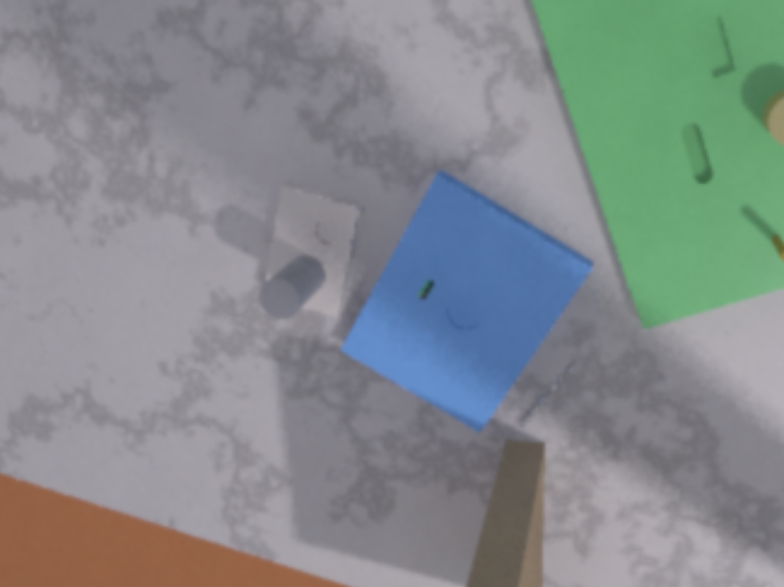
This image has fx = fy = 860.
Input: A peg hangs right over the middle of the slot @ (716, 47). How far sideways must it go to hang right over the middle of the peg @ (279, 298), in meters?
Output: about 0.248 meters
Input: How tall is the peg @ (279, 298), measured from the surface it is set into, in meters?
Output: about 0.045 meters
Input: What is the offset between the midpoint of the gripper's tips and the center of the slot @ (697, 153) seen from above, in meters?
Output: about 0.073 meters
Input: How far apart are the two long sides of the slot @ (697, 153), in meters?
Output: about 0.009 meters
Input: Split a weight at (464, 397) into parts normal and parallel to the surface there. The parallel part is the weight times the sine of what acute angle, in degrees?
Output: about 0 deg
